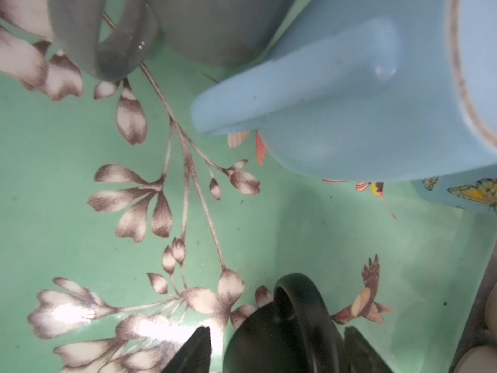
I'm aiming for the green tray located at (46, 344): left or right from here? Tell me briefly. That's left.
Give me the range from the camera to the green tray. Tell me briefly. Its depth is about 12.5 cm.
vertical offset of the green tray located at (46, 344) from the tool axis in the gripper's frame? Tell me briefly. You'd move 3.1 cm down.
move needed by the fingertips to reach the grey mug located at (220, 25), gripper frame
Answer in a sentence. I'd say 2.1 cm to the left, 10.4 cm up and 4.9 cm forward.
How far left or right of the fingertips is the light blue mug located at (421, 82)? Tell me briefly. My estimate is 3.2 cm to the right.
